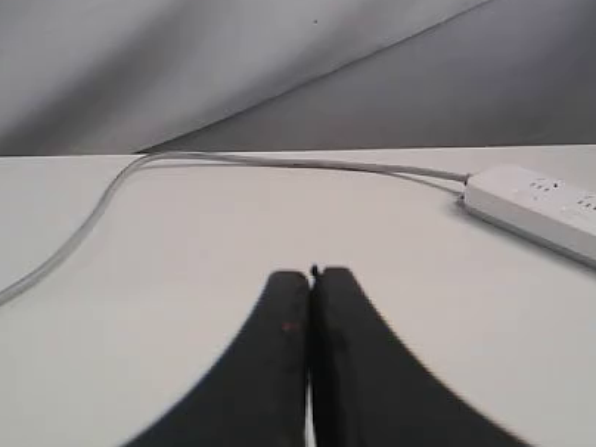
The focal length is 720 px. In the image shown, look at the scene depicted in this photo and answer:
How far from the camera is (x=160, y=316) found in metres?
0.488

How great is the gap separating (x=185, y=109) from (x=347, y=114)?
224mm

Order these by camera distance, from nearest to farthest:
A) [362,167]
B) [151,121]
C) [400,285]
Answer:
[400,285] < [362,167] < [151,121]

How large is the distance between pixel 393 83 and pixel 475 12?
0.145 metres

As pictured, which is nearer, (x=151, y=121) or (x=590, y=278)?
(x=590, y=278)

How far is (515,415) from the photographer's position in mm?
417

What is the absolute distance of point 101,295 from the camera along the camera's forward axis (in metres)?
0.506

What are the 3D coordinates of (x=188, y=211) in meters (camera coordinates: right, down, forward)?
(-0.093, -0.010, 0.615)

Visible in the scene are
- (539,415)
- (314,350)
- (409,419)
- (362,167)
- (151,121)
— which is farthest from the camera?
(151,121)

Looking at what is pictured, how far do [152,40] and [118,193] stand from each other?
1.065 ft

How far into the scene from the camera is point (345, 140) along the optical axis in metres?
1.021

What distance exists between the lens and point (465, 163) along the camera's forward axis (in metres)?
0.716

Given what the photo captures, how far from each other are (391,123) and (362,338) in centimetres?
95.0

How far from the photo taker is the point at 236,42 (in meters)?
0.917

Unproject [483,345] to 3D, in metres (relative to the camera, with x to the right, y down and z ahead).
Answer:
(0.117, 0.077, 0.470)

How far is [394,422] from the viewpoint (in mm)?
73

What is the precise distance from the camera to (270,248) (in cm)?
56.6

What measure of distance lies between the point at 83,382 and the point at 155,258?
13.6cm

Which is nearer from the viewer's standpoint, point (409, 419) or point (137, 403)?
point (409, 419)

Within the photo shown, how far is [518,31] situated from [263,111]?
0.370 m

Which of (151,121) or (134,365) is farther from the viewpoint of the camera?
(151,121)

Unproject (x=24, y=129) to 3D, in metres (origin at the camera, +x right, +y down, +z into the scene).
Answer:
(-0.345, -0.119, 0.915)

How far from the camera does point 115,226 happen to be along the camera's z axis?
0.592 m
